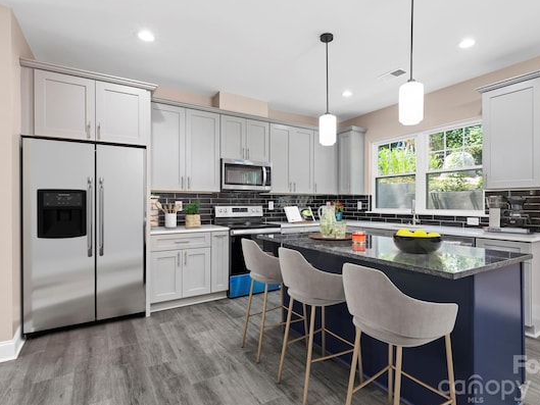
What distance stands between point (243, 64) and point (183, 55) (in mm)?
621

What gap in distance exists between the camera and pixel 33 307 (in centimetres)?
285

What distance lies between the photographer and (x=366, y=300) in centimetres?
144

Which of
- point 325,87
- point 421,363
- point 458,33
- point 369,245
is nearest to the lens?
point 421,363

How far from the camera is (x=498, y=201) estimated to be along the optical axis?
121 inches

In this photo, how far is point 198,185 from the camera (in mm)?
4075

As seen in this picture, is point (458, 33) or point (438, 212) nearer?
point (458, 33)

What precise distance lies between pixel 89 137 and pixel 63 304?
1.57 m

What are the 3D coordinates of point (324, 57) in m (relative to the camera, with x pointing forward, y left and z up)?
(3.14, -0.57, 1.51)

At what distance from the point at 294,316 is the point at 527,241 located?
2169 millimetres

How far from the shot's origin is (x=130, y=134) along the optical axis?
10.8ft

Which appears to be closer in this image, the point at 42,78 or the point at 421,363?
the point at 421,363

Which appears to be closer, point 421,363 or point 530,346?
point 421,363

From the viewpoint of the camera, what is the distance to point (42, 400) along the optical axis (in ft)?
6.57

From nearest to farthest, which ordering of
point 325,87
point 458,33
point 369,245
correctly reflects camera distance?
1. point 369,245
2. point 458,33
3. point 325,87

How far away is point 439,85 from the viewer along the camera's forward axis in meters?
3.76

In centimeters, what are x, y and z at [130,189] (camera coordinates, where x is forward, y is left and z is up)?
(323, 140, 14)

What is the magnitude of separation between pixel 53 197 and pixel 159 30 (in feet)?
5.76

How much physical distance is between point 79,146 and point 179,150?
3.73 ft

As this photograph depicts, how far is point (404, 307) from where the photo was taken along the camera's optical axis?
131cm

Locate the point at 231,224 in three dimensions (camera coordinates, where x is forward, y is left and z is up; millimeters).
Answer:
(4187, 508, -299)

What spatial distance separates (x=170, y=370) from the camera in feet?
7.47

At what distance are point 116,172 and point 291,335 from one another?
2.30 m
